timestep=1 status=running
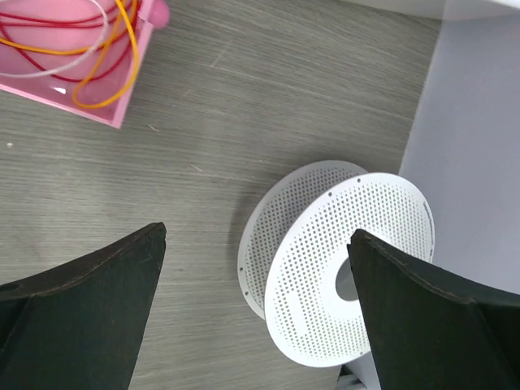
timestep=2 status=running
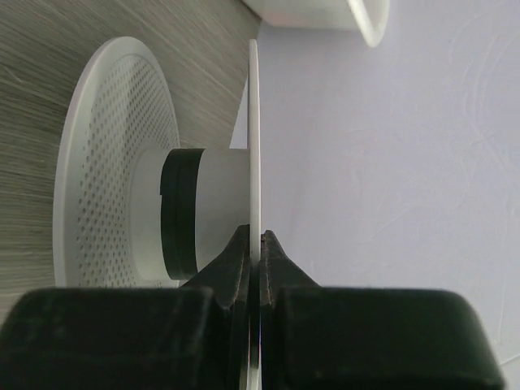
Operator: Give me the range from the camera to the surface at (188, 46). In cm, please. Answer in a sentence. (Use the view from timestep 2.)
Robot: The surface at (188, 46) has a depth from the camera of 31.3 centimetres.
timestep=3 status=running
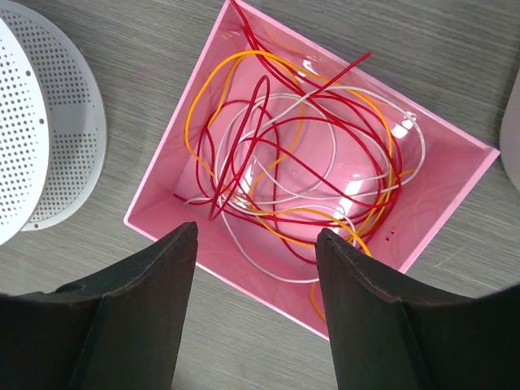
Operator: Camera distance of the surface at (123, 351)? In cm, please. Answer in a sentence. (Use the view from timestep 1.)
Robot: The depth of the surface at (123, 351) is 10.5 centimetres.
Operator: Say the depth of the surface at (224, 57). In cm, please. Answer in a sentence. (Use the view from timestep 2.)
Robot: From the lens, the surface at (224, 57) is about 36.5 centimetres away.
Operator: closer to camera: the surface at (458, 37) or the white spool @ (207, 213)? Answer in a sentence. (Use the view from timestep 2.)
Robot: Looking at the surface at (458, 37) and the white spool @ (207, 213), the camera sits closer to the white spool @ (207, 213).
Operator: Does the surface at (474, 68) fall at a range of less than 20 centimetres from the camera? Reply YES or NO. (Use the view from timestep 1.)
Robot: NO
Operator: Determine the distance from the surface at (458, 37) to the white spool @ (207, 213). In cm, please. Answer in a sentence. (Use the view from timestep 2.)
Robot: Measured in 3D, the distance from the surface at (458, 37) to the white spool @ (207, 213) is 37.8 centimetres.
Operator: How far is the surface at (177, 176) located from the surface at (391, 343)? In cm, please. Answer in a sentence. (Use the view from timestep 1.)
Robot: Going straight from the surface at (177, 176) to the surface at (391, 343) covers 21.4 centimetres.
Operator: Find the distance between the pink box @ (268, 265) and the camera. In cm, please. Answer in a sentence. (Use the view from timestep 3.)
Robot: Along the camera's viewing axis, the pink box @ (268, 265) is 25.1 centimetres out.
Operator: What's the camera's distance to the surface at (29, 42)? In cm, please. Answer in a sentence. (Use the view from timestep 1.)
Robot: The scene depth at the surface at (29, 42) is 20.3 centimetres.
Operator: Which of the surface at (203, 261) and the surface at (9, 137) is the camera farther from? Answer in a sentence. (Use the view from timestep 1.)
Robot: For the surface at (203, 261) versus the surface at (9, 137), the deeper object is the surface at (203, 261).
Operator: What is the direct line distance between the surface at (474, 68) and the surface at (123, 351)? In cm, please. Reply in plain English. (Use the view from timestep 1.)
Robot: Straight-line distance, the surface at (474, 68) to the surface at (123, 351): 42.5 centimetres.
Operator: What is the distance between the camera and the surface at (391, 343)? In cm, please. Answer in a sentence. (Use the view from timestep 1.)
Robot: As far as I can tell, the surface at (391, 343) is 10.1 centimetres from the camera.
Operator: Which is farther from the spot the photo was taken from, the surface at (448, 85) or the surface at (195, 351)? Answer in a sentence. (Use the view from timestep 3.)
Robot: Of the surface at (448, 85) and the surface at (195, 351), the more distant from the viewpoint is the surface at (195, 351).
